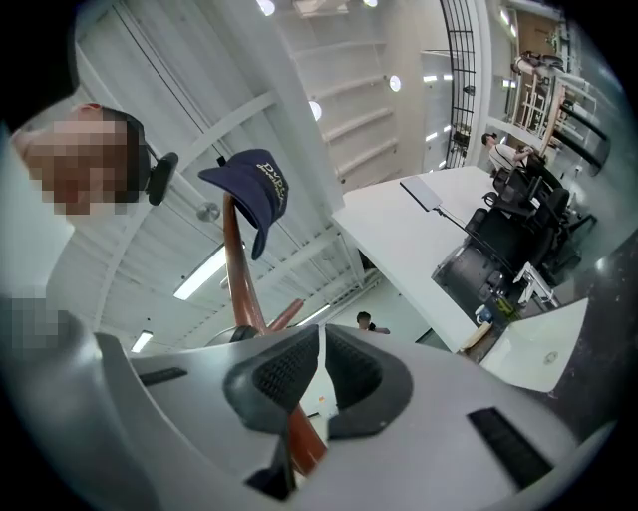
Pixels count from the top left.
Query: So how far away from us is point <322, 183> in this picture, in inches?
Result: Approx. 65 inches
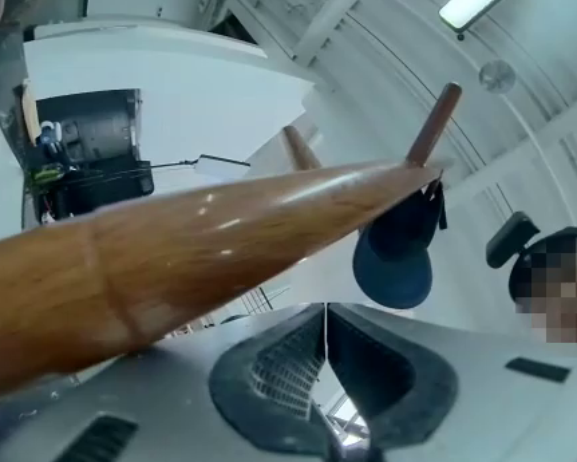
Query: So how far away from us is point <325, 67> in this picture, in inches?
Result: Approx. 65 inches
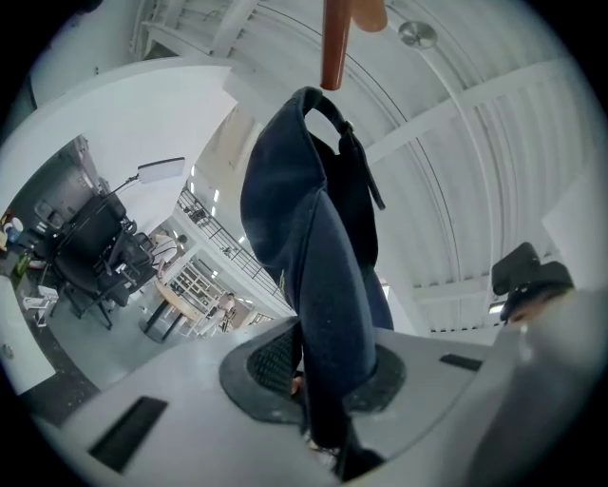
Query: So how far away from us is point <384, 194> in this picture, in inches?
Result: Approx. 51 inches
